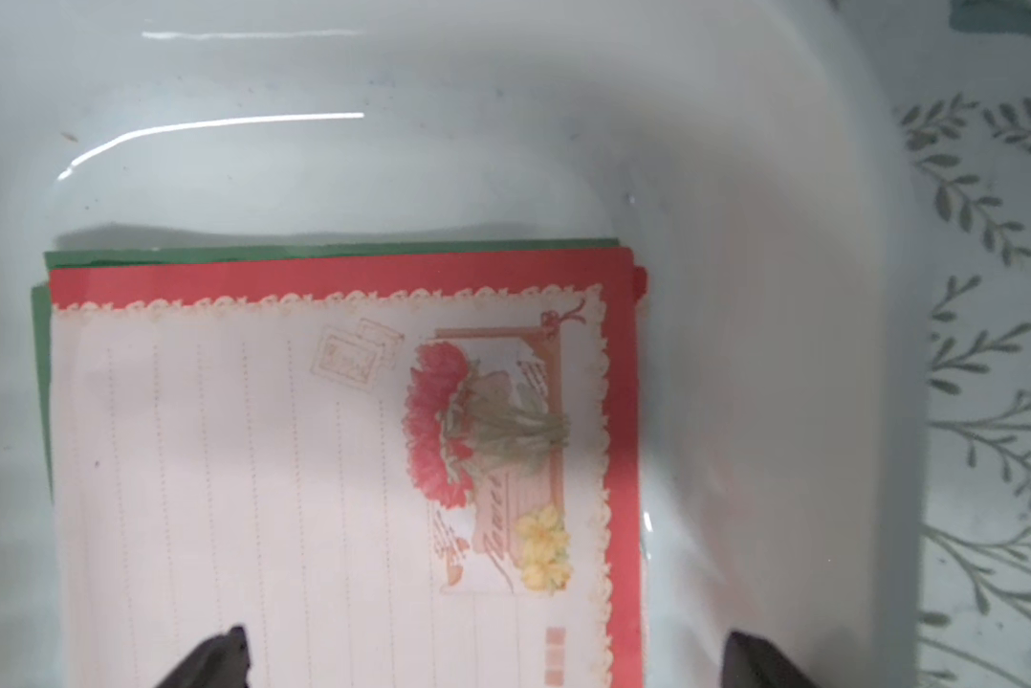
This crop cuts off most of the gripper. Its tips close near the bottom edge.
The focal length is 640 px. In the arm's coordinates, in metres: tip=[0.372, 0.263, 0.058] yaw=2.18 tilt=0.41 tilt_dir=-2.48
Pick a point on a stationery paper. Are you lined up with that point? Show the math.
Stationery paper: at (343, 439)
Spot straight below the gripper: (500, 553)
Offset right in the picture: about -0.033 m
Offset up in the picture: about 0.022 m
Picture right, in the arm's axes = (cos(yaw), sin(yaw)) = (cos(2.18), sin(2.18)) = (-0.572, 0.820)
Picture up, in the arm's axes = (-sin(yaw), cos(yaw)) = (-0.820, -0.572)
Move = offset right * picture right + offset up * picture up = -0.033 * (-0.572, 0.820) + 0.022 * (-0.820, -0.572) = (0.001, -0.040) m
New position = tip + move = (0.372, 0.263) + (0.001, -0.040) = (0.373, 0.223) m
Length of the move = sqrt(0.001^2 + (-0.040)^2) = 0.040 m
Lined up (within 0.02 m)? 0.040 >= 0.02, so no
